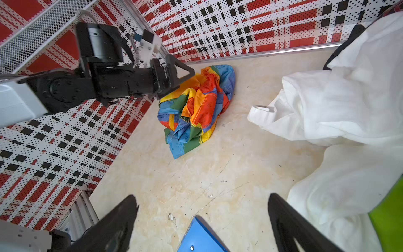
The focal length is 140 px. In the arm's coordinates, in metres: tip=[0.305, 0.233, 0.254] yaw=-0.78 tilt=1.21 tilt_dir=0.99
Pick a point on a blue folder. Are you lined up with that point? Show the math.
Blue folder: pixel (200, 235)
Where the gripper would land if it went straight down: (262, 230)
Error right in the picture ≈ -0.127 m
Error up in the picture ≈ -0.004 m
Picture right, in the arm's axes = (cos(yaw), sin(yaw)) = (cos(-0.78), sin(-0.78)) = (0.711, -0.703)
Picture up, in the arm's axes = (-sin(yaw), cos(yaw)) = (0.703, 0.711)
Move = error right × picture right + error up × picture up = -0.127 × (0.711, -0.703) + (-0.004) × (0.703, 0.711) = (-0.093, 0.086) m
Goal = tip + move = (0.305, 0.233) + (-0.093, 0.086) = (0.212, 0.319) m
Distance to move = √((-0.093)² + 0.086²) = 0.127 m
Lined up (within 0.02 m)? 0.127 ≥ 0.02, so no
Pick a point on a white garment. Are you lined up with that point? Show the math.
White garment: pixel (338, 109)
Where the gripper would land if it went straight down: (262, 230)
Error right in the picture ≈ 0.132 m
Error up in the picture ≈ 0.090 m
Picture right, in the arm's axes = (cos(yaw), sin(yaw)) = (cos(-0.78), sin(-0.78)) = (0.711, -0.703)
Picture up, in the arm's axes = (-sin(yaw), cos(yaw)) = (0.703, 0.711)
Move = error right × picture right + error up × picture up = 0.132 × (0.711, -0.703) + 0.090 × (0.703, 0.711) = (0.157, -0.029) m
Goal = tip + move = (0.305, 0.233) + (0.157, -0.029) = (0.462, 0.204) m
Distance to move = √(0.157² + (-0.029)²) = 0.160 m
Lined up (within 0.02 m)? 0.160 ≥ 0.02, so no
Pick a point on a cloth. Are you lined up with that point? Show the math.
Cloth: pixel (196, 109)
Where the gripper would land if it went straight down: (262, 230)
Error right in the picture ≈ -0.084 m
Error up in the picture ≈ 0.234 m
Picture right, in the arm's axes = (cos(yaw), sin(yaw)) = (cos(-0.78), sin(-0.78)) = (0.711, -0.703)
Picture up, in the arm's axes = (-sin(yaw), cos(yaw)) = (0.703, 0.711)
Move = error right × picture right + error up × picture up = -0.084 × (0.711, -0.703) + 0.234 × (0.703, 0.711) = (0.105, 0.225) m
Goal = tip + move = (0.305, 0.233) + (0.105, 0.225) = (0.410, 0.458) m
Distance to move = √(0.105² + 0.225²) = 0.248 m
Lined up (within 0.02 m)? 0.248 ≥ 0.02, so no
